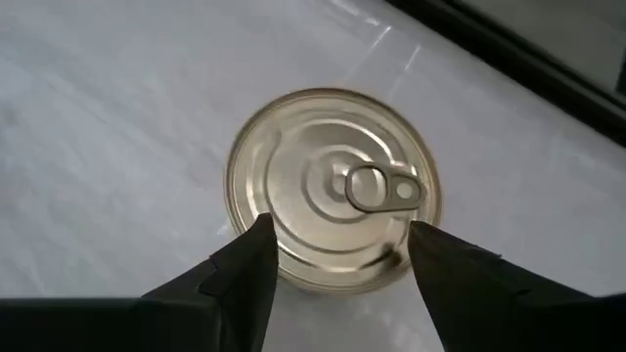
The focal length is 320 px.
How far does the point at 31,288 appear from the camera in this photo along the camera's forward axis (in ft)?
0.462

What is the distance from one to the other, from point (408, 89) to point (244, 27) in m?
0.118

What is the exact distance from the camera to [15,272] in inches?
5.62

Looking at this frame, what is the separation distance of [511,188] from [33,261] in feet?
0.828

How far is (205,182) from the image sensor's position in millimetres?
169

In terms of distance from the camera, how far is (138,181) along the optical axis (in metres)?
0.166

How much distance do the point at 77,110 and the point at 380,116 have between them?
0.546 ft

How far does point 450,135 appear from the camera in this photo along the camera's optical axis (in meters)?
0.199

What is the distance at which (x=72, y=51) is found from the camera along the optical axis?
0.191 metres

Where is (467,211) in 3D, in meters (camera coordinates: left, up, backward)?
(-0.085, -0.019, -0.180)

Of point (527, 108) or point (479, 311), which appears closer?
point (479, 311)

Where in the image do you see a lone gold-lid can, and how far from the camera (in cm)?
[333,186], 12.9 cm

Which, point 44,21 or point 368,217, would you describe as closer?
point 368,217

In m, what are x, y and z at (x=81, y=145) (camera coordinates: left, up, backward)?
(0.126, 0.018, -0.169)

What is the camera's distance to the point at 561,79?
0.215m

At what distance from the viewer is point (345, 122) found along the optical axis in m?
0.136

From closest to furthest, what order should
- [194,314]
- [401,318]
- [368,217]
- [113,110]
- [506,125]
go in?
[194,314], [368,217], [401,318], [113,110], [506,125]

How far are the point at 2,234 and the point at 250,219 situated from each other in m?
0.126
